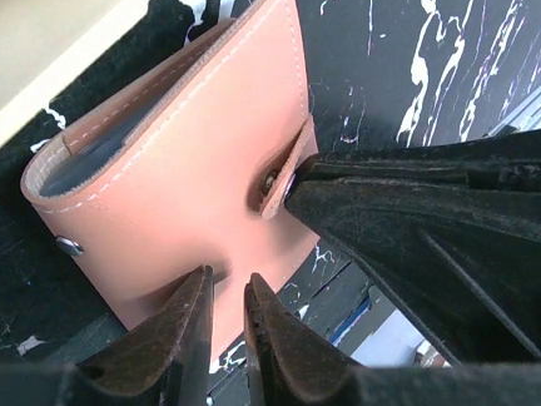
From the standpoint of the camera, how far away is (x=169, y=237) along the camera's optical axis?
12.2 centimetres

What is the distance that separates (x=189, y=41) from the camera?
0.122m

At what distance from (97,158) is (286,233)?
8.2 centimetres

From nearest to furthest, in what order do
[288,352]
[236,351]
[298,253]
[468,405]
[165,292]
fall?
1. [468,405]
2. [288,352]
3. [165,292]
4. [298,253]
5. [236,351]

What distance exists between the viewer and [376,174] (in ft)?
0.467

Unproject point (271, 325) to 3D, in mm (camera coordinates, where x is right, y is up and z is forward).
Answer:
(0, -25, 98)

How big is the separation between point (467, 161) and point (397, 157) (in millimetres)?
18

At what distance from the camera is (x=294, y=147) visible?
0.479 feet

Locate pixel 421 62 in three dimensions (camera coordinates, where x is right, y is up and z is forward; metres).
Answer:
(0.073, 0.068, 0.245)

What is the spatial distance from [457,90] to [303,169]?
0.201 meters

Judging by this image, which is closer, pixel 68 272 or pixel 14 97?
pixel 14 97

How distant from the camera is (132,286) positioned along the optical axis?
0.120m

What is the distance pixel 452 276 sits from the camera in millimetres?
139

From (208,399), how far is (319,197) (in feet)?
0.452

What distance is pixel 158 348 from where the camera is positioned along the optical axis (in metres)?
0.084

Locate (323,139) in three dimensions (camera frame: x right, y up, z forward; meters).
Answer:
(0.021, 0.025, 0.201)

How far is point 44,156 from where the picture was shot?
97 millimetres

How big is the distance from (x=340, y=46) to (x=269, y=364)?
0.132 m

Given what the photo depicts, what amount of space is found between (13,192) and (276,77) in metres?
0.068

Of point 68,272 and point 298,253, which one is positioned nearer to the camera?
point 68,272

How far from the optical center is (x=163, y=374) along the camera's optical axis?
7.1 centimetres

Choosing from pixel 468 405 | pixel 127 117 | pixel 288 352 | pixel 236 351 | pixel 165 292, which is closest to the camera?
pixel 468 405

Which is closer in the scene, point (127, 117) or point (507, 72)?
point (127, 117)
